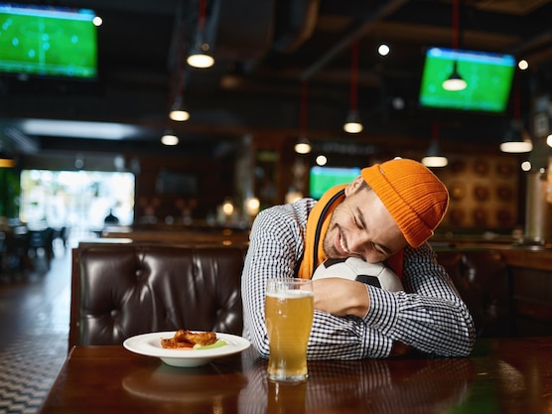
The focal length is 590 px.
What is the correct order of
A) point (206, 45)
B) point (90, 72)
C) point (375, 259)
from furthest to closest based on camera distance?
point (90, 72), point (206, 45), point (375, 259)

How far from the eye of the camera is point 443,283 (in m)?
1.65

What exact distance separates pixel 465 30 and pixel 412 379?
7099 mm

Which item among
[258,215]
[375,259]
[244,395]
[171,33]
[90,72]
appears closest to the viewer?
[244,395]

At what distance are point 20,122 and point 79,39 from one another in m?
7.91

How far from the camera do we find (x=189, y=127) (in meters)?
10.5

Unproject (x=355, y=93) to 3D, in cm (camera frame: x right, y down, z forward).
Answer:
(134, -189, 985)

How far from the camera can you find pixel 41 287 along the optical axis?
8.94 metres

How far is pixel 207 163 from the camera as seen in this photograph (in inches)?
703

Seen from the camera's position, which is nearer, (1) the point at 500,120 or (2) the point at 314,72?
(2) the point at 314,72

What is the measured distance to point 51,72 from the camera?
6472 millimetres

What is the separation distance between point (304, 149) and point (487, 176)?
4.55 metres

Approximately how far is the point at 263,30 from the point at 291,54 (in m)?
3.36

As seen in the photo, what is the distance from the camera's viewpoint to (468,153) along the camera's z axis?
11712mm

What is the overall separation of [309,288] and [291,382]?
0.61 feet

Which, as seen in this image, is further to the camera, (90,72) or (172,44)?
(172,44)

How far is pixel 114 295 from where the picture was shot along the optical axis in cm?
207

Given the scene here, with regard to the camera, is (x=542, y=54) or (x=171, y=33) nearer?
(x=542, y=54)

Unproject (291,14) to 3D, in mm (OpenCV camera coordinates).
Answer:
(163, -2031, 6225)

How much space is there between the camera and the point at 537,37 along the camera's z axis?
675cm

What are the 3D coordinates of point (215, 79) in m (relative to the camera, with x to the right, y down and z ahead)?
(-0.84, -1.78, 8.27)

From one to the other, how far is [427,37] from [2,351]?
621 cm

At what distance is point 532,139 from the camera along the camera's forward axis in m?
6.98
